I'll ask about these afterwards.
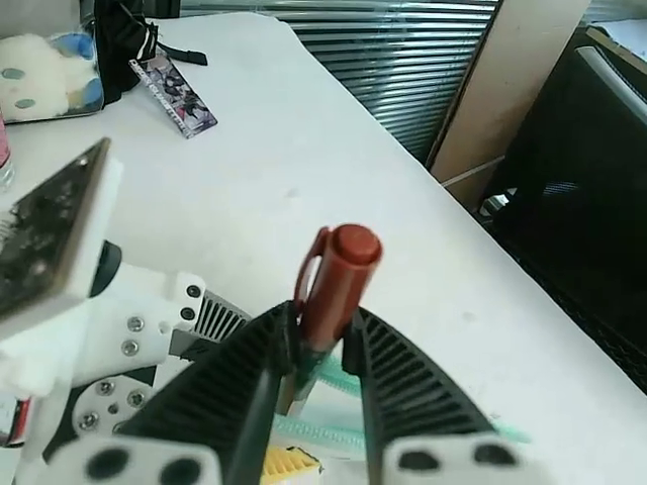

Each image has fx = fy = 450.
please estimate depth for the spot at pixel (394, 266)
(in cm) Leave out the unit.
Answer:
48.8
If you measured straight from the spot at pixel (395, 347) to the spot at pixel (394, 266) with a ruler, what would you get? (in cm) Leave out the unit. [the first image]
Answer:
37.7
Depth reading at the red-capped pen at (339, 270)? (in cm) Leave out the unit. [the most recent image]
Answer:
11.7
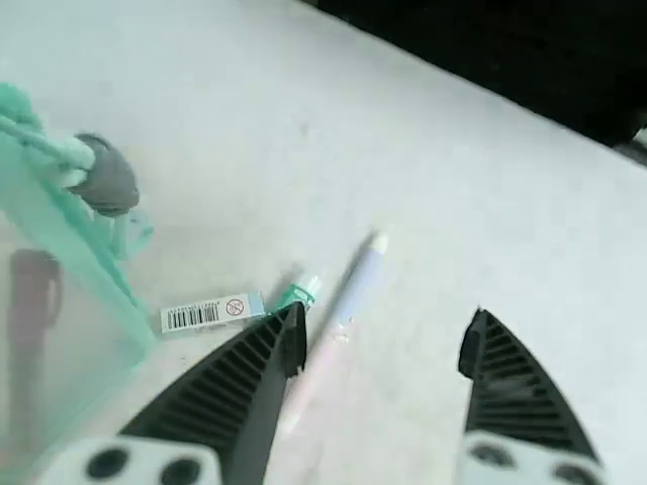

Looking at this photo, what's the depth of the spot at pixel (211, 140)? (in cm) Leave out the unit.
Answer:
34.0
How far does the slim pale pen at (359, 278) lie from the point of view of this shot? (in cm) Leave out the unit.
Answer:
31.6
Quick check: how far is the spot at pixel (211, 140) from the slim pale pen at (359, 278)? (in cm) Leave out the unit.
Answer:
15.1
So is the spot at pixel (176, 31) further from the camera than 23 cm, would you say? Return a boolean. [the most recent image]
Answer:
True
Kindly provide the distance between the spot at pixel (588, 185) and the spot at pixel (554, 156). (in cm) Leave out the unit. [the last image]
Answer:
3.7
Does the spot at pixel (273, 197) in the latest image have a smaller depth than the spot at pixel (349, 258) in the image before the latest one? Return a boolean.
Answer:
False
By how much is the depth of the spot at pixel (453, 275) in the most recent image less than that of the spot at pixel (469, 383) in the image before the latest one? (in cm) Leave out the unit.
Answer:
9.6
